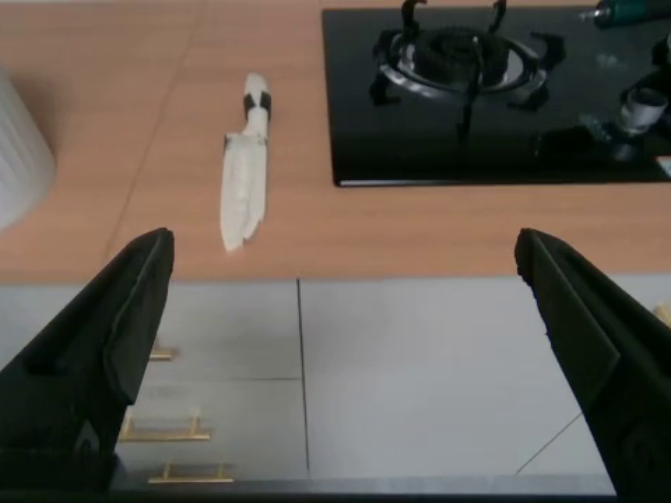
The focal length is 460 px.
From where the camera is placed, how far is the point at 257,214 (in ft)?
1.38

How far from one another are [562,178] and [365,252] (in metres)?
0.23

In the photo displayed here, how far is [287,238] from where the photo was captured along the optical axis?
41.9cm

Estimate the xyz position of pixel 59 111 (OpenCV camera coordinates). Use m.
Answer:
(-0.324, -0.165, 0.515)

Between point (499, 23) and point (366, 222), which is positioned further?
point (499, 23)

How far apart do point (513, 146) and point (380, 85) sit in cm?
17.6

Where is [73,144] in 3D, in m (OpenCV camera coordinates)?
(-0.285, -0.116, 0.479)

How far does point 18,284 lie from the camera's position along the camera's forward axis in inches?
15.56

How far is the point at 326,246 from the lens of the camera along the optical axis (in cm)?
41.8

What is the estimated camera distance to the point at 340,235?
42.6 centimetres

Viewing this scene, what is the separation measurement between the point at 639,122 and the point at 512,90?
143mm

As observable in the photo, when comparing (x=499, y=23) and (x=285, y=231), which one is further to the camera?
(x=499, y=23)

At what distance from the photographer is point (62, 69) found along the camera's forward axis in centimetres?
56.8

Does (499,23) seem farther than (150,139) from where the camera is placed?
Yes

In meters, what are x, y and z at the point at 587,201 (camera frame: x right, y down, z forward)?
(0.249, -0.049, 0.463)

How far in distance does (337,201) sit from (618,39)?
1.645 ft

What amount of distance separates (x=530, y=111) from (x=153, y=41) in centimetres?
50.6

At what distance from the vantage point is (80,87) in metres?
0.55

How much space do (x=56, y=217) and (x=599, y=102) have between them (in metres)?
0.62

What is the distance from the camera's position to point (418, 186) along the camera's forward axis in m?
0.47

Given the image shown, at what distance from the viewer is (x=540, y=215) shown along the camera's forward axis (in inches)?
17.68
